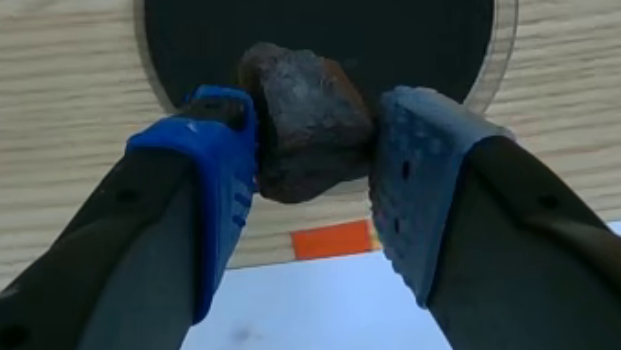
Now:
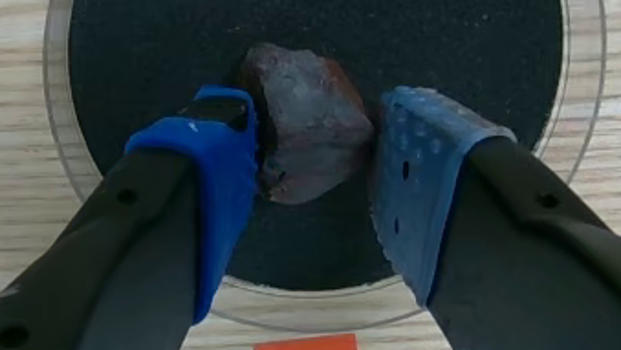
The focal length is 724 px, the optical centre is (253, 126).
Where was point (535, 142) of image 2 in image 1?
[483, 56]
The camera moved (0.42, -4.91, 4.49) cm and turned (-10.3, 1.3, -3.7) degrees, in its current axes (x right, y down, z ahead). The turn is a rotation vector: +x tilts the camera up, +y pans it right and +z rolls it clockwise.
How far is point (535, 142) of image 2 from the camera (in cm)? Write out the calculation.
Match in image 1: (483, 56)
Lens distortion: small
Corrected for the turn = (483, 56) rotated by (10.3, -1.3, 3.7) degrees = (481, -63)
Disparity in y = -63 - 142 = -205 px
Pixels from centre = -63 - 126 = -189 px
Depth = (focal length * move down - pixels from centre * move ahead) / disparity = (724 * (-4.91) - (-189) * 4.49) / (-205) = (-3554.84 - (-848.61)) / (-205) = -2706.23 / (-205) = 13.2 cm
